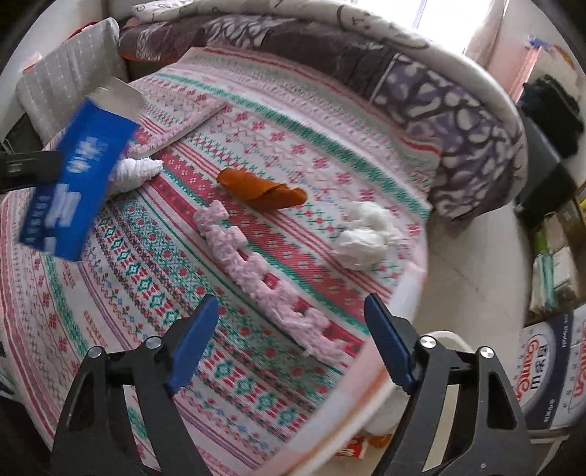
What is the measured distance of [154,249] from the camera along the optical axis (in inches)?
6.42

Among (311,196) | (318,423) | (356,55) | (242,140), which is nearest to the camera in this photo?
(318,423)

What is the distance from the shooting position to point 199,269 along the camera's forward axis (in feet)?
0.530

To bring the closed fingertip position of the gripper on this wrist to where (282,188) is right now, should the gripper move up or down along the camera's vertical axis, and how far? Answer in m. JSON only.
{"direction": "up", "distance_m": 0.077}

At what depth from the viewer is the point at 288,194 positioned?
0.175 m

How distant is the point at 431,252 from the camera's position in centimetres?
51.4

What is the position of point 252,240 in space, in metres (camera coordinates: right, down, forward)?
(-0.033, 0.000, 0.178)

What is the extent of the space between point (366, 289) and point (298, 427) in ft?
0.386

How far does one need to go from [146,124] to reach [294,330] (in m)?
0.317

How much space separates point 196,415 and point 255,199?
17.5cm

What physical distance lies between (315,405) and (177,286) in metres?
0.133

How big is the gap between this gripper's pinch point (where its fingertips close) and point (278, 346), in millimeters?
40

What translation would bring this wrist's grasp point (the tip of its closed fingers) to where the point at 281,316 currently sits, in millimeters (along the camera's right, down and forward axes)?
(-9, 13, 10)

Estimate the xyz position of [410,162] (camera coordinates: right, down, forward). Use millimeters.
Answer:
(166, -110, 278)

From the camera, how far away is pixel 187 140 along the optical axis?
0.734 ft

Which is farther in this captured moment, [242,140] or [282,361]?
[242,140]

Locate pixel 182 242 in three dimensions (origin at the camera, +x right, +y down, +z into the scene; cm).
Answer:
(-9.0, 0.3, 17.0)

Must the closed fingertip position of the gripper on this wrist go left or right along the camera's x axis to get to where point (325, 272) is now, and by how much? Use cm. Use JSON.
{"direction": "right", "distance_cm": 2.3}

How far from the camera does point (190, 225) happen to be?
0.581 feet

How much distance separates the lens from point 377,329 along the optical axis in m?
0.093

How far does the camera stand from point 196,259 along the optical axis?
165 millimetres

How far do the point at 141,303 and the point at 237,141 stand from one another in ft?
0.615

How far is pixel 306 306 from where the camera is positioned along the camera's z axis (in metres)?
0.158

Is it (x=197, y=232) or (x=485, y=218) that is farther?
(x=485, y=218)

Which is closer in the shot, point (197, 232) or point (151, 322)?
point (151, 322)

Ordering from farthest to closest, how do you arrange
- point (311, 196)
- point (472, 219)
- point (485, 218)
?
point (485, 218) → point (472, 219) → point (311, 196)

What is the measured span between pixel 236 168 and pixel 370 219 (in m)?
0.134
